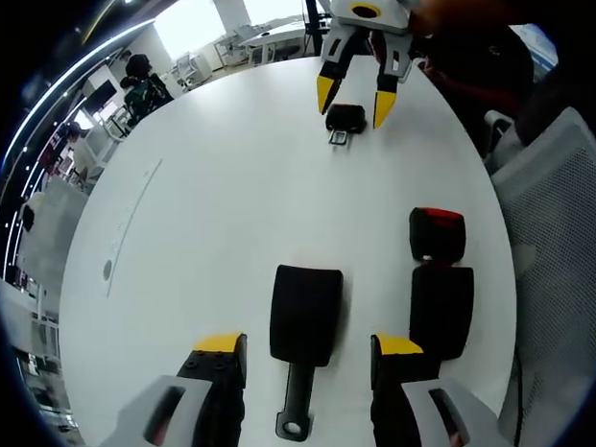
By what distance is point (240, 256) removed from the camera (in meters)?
0.196

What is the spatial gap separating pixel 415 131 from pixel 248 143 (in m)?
0.241

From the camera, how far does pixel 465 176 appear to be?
0.184 m

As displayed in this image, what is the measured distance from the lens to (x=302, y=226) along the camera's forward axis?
197 mm

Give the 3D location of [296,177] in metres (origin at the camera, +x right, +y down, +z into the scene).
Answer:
(-0.002, -0.052, 0.227)

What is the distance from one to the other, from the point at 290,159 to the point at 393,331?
21.7cm

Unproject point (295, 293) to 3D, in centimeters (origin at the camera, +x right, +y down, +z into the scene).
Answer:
(-0.2, 5.0, 14.0)

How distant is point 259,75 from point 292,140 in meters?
0.346

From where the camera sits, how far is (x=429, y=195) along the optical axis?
0.183 meters

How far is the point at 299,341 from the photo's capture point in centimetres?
12.7

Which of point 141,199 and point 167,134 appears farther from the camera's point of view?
point 167,134

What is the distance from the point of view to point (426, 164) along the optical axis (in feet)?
0.661

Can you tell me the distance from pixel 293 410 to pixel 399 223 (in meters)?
0.194

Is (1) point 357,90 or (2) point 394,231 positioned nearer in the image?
(2) point 394,231

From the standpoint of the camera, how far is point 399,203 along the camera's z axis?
18.6 centimetres

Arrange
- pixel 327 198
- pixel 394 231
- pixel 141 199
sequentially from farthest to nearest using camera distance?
pixel 141 199 → pixel 327 198 → pixel 394 231

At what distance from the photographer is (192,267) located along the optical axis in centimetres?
20.3

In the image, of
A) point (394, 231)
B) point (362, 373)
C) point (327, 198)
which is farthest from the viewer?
point (327, 198)

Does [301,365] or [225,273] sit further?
[225,273]

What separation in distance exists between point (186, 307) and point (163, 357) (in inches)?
3.04

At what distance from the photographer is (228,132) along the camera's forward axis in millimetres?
307

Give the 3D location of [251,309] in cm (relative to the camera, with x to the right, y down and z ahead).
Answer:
(-4.2, 7.7, 16.9)

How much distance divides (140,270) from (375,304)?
11.74 inches
